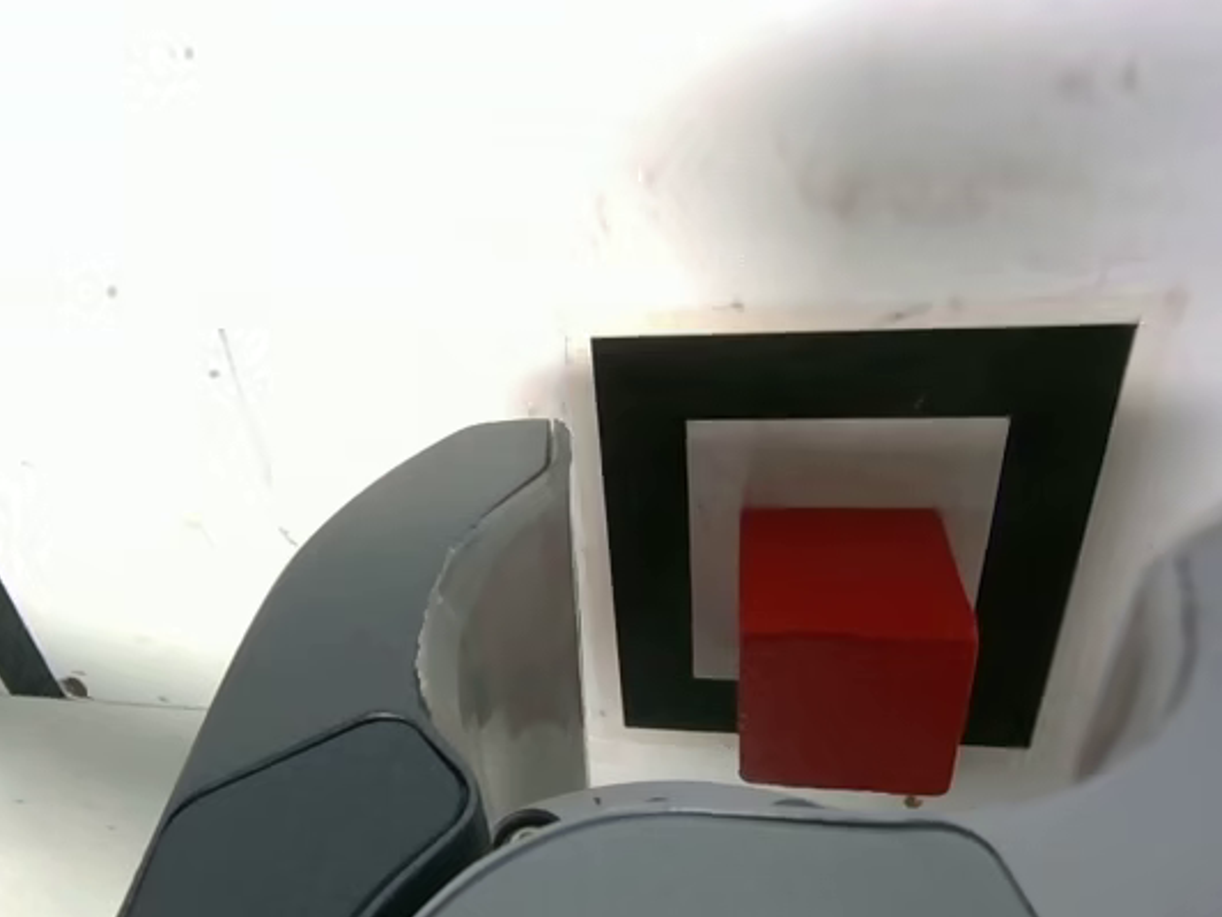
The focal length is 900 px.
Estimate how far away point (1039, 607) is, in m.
0.190
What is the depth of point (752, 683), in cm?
16.0
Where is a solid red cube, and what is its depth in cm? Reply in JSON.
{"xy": [857, 628], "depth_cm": 15.4}
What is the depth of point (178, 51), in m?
0.160
